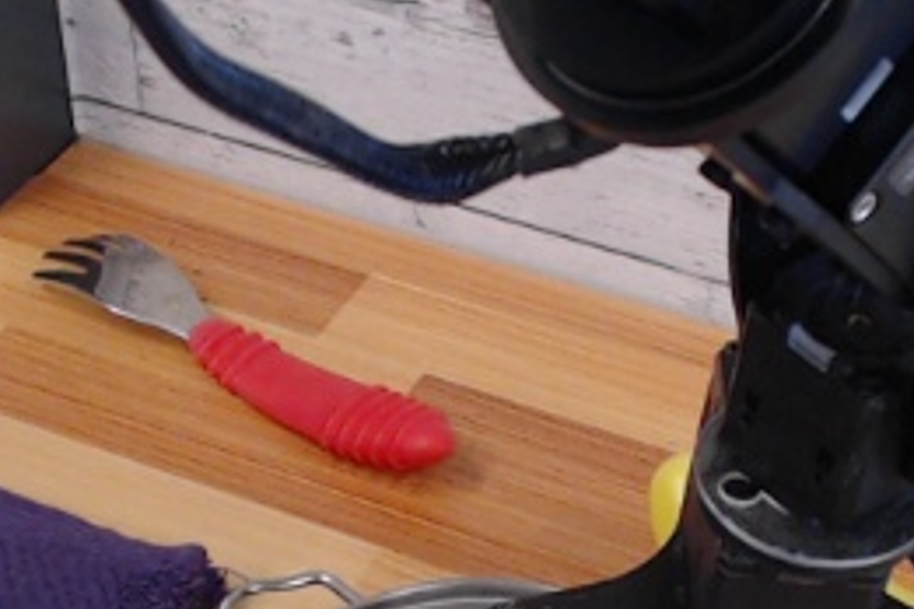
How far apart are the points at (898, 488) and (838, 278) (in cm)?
3.5
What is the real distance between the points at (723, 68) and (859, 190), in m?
0.05
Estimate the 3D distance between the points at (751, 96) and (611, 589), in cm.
16.9
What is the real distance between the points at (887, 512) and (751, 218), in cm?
5.4
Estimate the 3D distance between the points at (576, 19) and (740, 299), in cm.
10.8
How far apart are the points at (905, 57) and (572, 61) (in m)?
0.05
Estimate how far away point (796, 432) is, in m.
0.33
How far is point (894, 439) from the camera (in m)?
0.33
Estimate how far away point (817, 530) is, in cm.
33.9
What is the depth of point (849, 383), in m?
0.32
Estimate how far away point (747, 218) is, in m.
0.32
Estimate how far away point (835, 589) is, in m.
0.35
